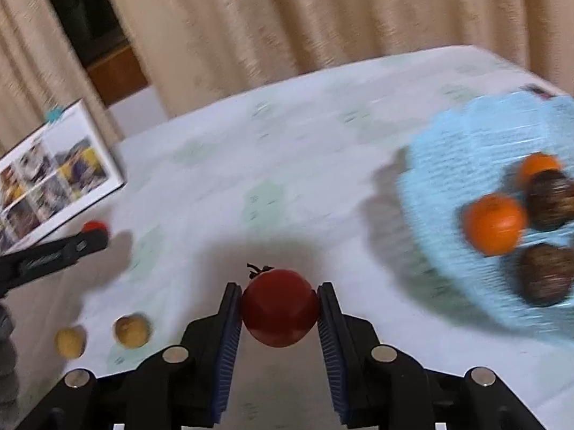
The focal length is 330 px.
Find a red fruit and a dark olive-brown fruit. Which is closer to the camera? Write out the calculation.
Red fruit: pixel (278, 303), depth ≈ 10.6 cm
Dark olive-brown fruit: pixel (552, 197), depth ≈ 14.7 cm
Depths: 10.6 < 14.7
Answer: red fruit
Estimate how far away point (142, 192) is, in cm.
39.2
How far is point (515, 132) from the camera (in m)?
0.205
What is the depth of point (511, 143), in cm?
20.7
